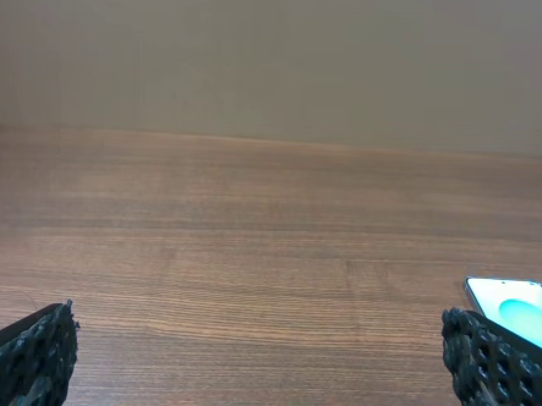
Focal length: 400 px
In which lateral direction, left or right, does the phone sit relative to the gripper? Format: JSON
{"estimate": "right"}

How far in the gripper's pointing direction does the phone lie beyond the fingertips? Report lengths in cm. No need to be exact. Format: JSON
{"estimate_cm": 19}

